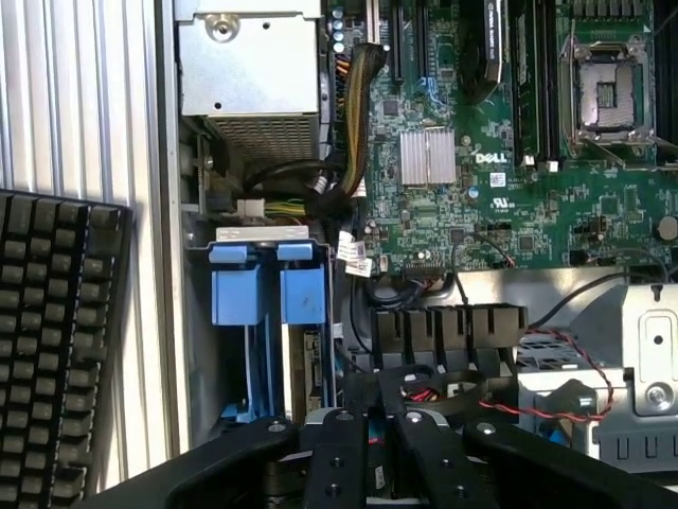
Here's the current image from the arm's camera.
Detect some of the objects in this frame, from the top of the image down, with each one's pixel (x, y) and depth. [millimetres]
1. black memory slot: [421, 17], 338 mm
2. black memory slot: [396, 31], 336 mm
3. black memory slot: [550, 57], 340 mm
4. black cable bundle: [368, 59], 261 mm
5. metal CPU socket: [605, 89], 349 mm
6. black memory slot: [518, 141], 341 mm
7. silver heatsink: [427, 156], 334 mm
8. green motherboard: [557, 167], 330 mm
9. black cable bundle: [309, 168], 259 mm
10. black keyboard: [64, 262], 319 mm
11. black cable bundle: [406, 294], 335 mm

